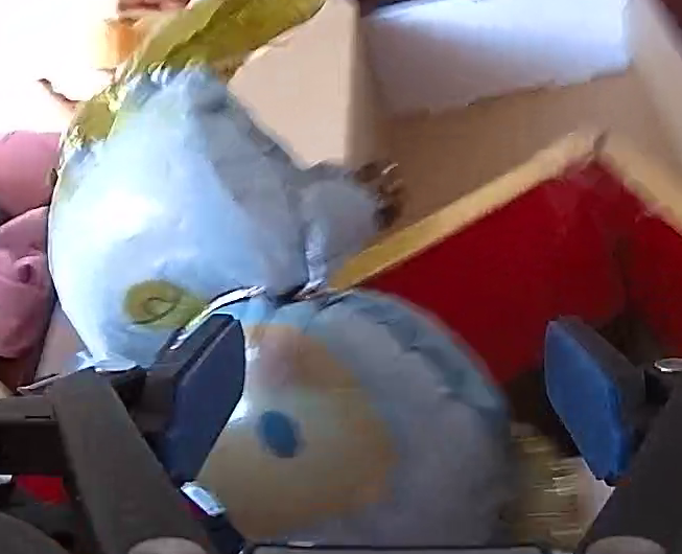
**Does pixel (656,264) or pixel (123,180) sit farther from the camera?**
Pixel (656,264).

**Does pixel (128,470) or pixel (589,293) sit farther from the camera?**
Pixel (589,293).

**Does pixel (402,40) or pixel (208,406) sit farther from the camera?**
Pixel (402,40).

